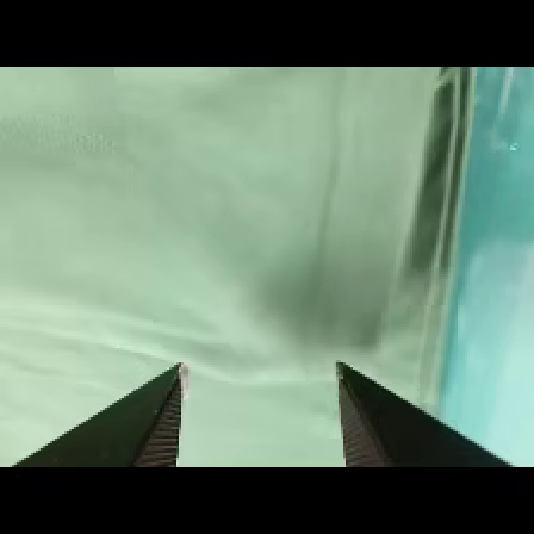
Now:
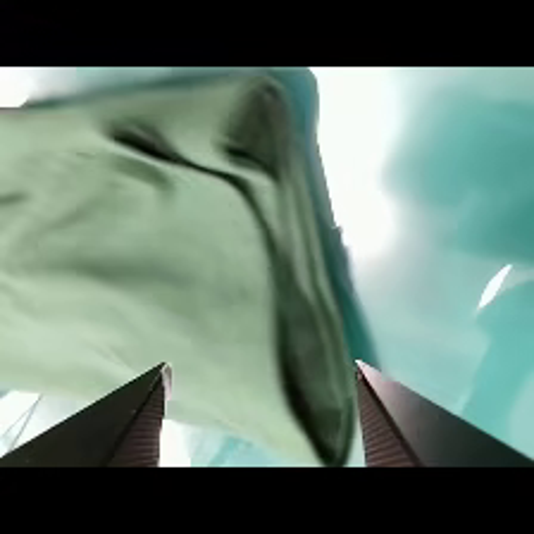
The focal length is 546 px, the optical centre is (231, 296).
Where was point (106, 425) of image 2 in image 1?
on the gripper
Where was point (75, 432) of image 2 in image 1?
on the gripper
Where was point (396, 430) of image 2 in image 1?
on the gripper
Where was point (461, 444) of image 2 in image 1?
on the gripper
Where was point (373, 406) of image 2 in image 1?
on the gripper
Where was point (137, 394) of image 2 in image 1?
on the gripper
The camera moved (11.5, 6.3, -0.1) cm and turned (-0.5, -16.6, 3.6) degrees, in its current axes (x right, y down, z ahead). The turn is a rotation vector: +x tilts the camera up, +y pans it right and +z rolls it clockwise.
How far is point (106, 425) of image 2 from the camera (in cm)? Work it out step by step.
In image 1: it moves with the camera, so can't triangulate
Depth: about 12.1 cm
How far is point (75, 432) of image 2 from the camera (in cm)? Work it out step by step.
In image 1: it moves with the camera, so can't triangulate
Depth: about 11.6 cm
